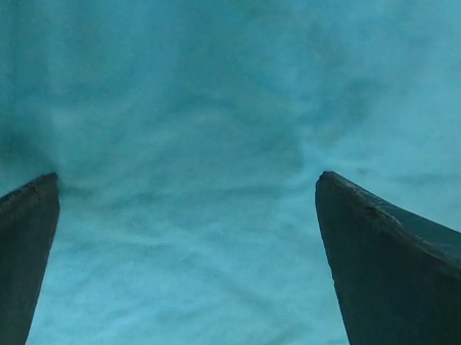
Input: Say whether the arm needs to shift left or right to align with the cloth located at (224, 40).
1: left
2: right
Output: 2
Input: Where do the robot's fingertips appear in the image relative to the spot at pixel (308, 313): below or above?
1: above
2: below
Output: 1
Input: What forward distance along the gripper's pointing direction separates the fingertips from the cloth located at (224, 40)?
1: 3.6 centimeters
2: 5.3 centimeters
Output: 1
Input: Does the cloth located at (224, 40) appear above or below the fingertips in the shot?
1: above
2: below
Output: 1
